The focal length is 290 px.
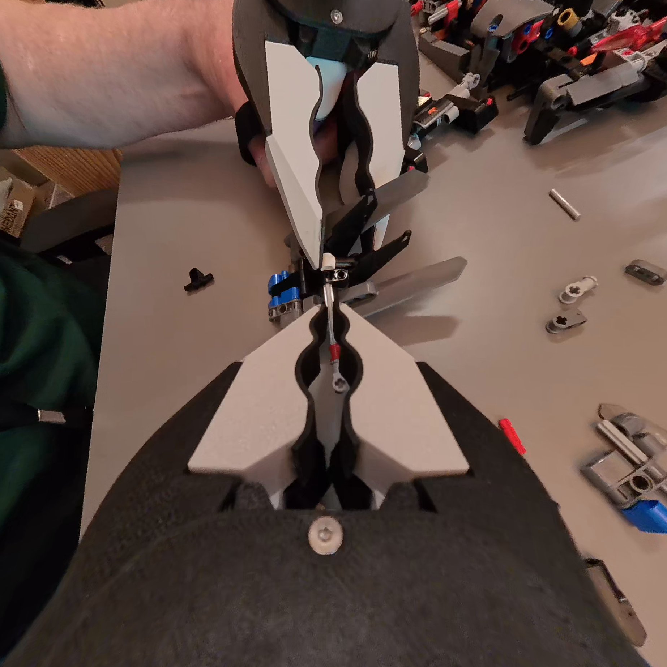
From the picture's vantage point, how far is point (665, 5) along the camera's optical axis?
17.4 centimetres

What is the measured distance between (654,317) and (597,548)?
105 mm

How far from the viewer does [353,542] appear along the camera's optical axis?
0.160ft

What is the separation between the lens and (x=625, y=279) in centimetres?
14.8

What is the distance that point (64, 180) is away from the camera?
1.933 feet

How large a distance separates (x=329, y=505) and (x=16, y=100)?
1.289 feet

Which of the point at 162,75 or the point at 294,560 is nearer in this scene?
the point at 294,560

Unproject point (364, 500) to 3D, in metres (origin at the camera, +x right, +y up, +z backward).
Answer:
(0.015, -0.080, -0.141)

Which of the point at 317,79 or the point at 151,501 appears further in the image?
the point at 317,79

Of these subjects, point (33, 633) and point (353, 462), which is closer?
point (33, 633)

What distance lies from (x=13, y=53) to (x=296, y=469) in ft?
1.232

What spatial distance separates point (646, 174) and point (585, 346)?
0.113 m

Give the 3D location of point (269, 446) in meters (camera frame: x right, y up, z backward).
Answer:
(-0.015, -0.026, -0.068)

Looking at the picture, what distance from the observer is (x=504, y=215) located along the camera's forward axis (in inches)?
7.08

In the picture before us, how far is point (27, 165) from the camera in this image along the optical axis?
182.8 centimetres

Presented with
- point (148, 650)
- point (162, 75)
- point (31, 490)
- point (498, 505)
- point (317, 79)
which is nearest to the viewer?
point (148, 650)

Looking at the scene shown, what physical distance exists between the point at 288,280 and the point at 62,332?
191mm

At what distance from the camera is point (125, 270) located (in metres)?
0.256

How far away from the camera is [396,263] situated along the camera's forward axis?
0.187 meters

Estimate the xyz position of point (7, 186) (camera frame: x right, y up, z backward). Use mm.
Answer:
(-1955, 884, -1714)

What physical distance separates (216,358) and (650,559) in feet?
0.738

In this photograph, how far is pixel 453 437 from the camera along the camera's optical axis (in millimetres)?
71

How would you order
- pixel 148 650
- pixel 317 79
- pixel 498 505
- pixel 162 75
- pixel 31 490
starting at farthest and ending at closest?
pixel 162 75 > pixel 31 490 > pixel 317 79 > pixel 498 505 > pixel 148 650
